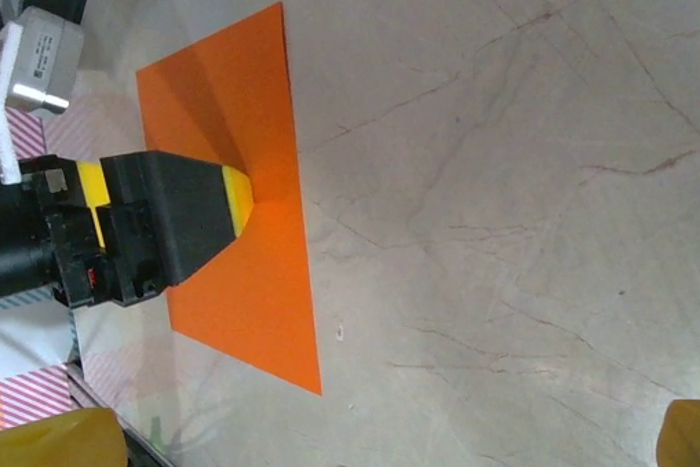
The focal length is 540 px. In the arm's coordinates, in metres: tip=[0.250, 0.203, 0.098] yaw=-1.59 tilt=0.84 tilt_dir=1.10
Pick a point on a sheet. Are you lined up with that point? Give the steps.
Sheet: at (244, 277)
Going straight down, the gripper lands at: (610, 322)
Gap right in the image ≈ -0.211 m
Gap up in the image ≈ -0.017 m, after correcting for the viewing angle (in raw pixels, the point is above the landing spot)
Image right, in the arm's axes = (cos(yaw), sin(yaw)) = (cos(-1.59), sin(-1.59)) = (-0.019, -1.000)
Image up, in the arm's axes = (-sin(yaw), cos(yaw)) = (1.000, -0.019)
Move = gap right × image right + gap up × image up = -0.211 × (-0.019, -1.000) + (-0.017) × (1.000, -0.019) = (-0.013, 0.211) m
Goal = tip + move = (0.250, 0.203) + (-0.013, 0.211) = (0.237, 0.414) m
Distance to move = √((-0.013)² + 0.211²) = 0.211 m
Lined up (within 0.02 m)? 0.211 ≥ 0.02, so no
